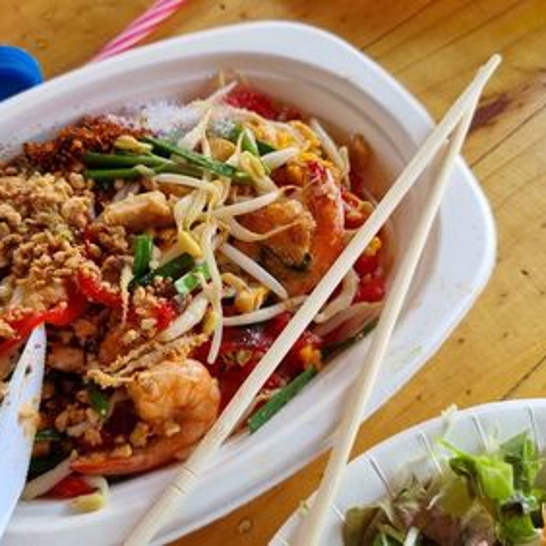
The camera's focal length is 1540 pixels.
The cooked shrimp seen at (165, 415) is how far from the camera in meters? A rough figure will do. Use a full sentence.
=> Looking through the camera, the cooked shrimp seen at (165, 415) is about 0.48 m away.
